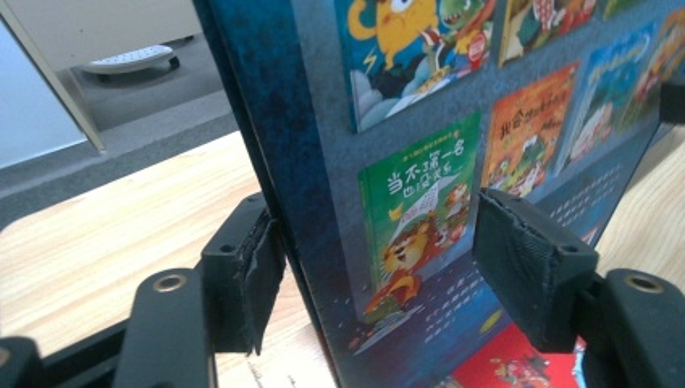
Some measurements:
Operator: How far back from pixel (529, 133) is pixel (629, 102) along the optical axis?
Robot: 2 inches.
Operator: Work out how far pixel (178, 210) is from the camera's viewpoint.
Robot: 14 inches.
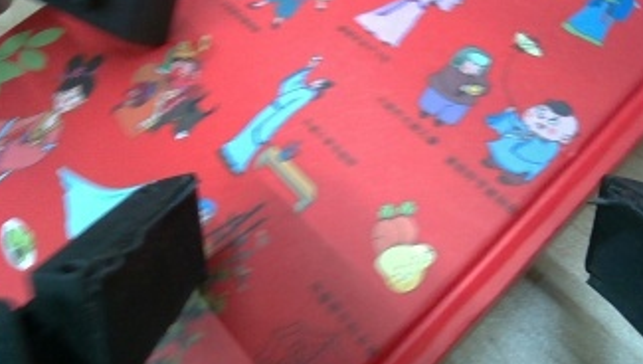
Operator: Work out how far pixel (485, 123) is from the camera's viewpoint.
Robot: 4 inches.
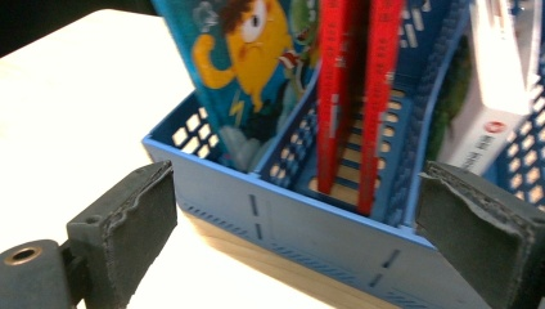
Operator: Work out how far pixel (458, 112) is from the camera's viewpoint.
Robot: 6 inches.
